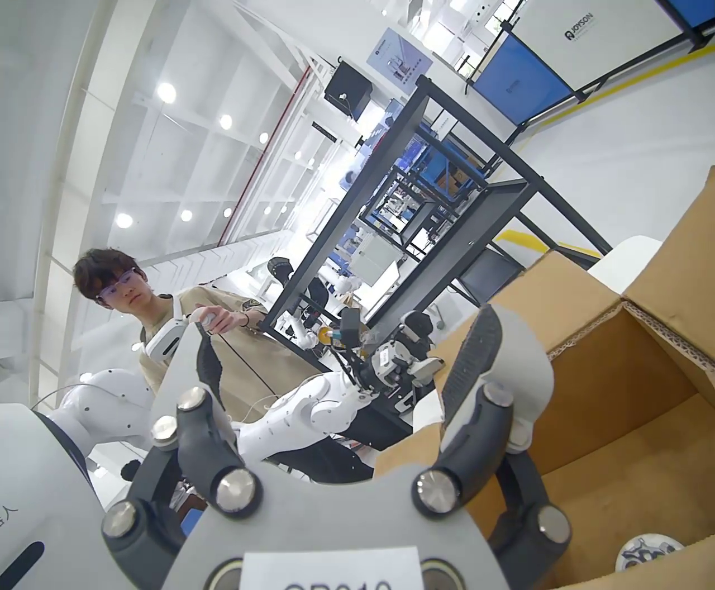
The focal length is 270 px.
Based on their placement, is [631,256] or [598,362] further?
[631,256]

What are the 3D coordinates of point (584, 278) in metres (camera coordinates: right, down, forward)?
(0.244, -0.014, 0.267)

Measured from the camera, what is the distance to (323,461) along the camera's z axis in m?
0.866

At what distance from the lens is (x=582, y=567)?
0.765 feet

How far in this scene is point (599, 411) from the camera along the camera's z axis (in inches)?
10.79

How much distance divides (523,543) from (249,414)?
90.9 cm

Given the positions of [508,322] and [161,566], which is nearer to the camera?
[161,566]

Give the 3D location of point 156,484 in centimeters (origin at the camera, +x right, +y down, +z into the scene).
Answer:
(-4.9, 4.9, 6.6)

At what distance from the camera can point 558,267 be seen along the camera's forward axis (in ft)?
0.983

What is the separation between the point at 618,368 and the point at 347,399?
0.374 meters

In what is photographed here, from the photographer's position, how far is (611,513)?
24.3 centimetres

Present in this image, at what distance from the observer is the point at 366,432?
0.927 m

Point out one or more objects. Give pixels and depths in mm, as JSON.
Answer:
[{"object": "box", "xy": [615, 390], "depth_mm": 260}]

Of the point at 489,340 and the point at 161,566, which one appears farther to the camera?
the point at 489,340

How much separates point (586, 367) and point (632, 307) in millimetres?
77

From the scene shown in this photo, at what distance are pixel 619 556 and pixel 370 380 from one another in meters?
0.338

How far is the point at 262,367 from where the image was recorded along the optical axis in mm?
893

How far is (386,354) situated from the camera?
43.8cm
